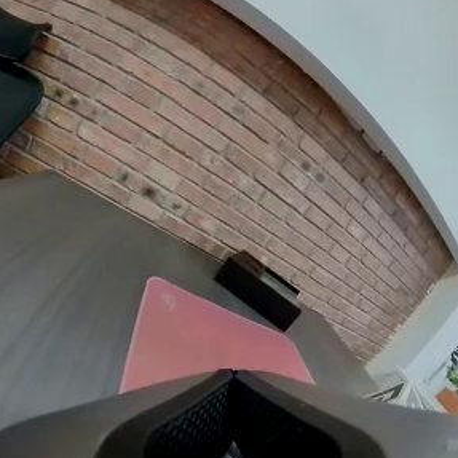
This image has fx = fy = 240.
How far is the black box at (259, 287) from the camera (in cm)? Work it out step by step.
Real size ≈ 24.1 cm
Edge pixels: (225, 261), (296, 315)
Apparent size = √((296 − 225)² + (315 − 261)²) = 89 px
Distance = focal length × real size / apparent size = 240 × 24.1 / 89 = 65.0 cm
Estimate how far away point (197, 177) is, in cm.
71.8
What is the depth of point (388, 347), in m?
1.23
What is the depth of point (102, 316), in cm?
30.3
